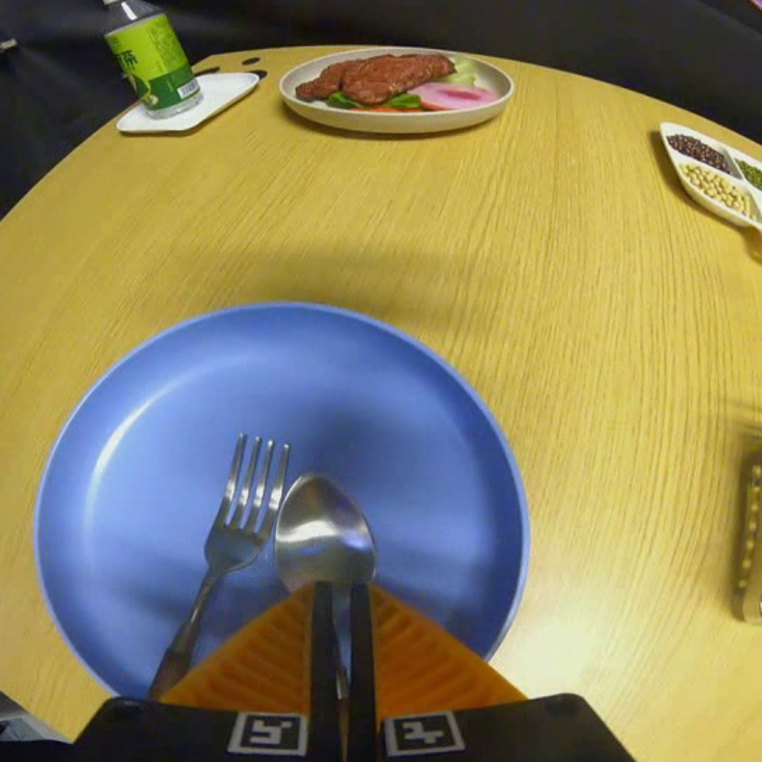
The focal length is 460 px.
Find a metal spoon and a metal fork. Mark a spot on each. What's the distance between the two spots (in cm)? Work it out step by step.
Metal spoon: at (320, 532), depth ≈ 16.8 cm
Metal fork: at (252, 486), depth ≈ 18.5 cm
Offset in the image plane ≈ 3.4 cm
Depth offset = 18.5 − 16.8 = 1.7 cm
Straight-line distance = √(offset in the image plane² + depth offset²) = √(3.4² + 1.7²) = 3.8 cm
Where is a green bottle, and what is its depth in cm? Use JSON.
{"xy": [171, 98], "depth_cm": 33.2}
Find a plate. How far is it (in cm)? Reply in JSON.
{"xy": [301, 374], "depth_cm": 19.9}
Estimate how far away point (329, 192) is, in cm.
26.4
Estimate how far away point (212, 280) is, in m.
0.245
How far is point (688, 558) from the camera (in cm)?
15.5
